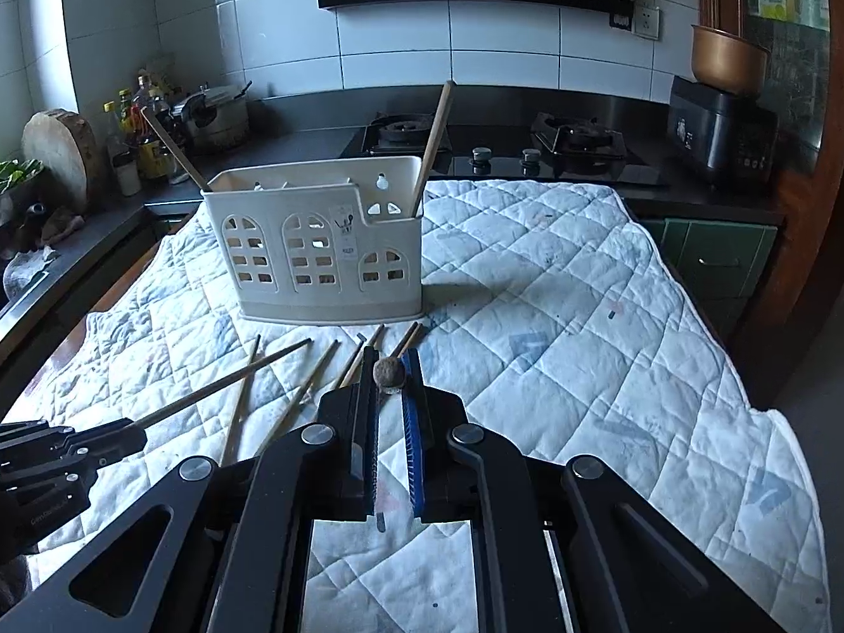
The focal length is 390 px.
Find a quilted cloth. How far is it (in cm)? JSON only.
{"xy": [563, 332], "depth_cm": 34.1}
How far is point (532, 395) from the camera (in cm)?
28.4
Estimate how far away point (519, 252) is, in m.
0.462
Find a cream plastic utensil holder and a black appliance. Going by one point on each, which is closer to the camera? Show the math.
Cream plastic utensil holder: at (317, 244), depth ≈ 33.0 cm
Black appliance: at (708, 138), depth ≈ 63.2 cm
Depths: 33.0 < 63.2
Closer to the camera: cream plastic utensil holder
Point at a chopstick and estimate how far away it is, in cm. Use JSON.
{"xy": [246, 381], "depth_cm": 31.5}
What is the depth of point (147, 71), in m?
0.987
